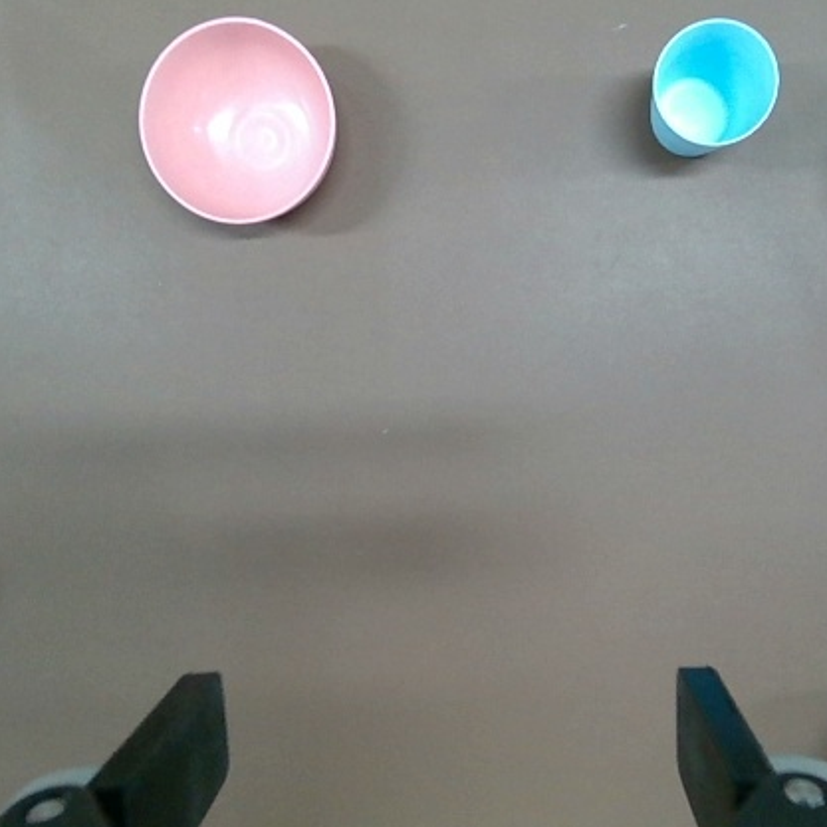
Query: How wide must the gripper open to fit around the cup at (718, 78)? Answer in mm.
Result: 83
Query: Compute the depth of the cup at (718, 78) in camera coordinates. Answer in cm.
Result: 54.0
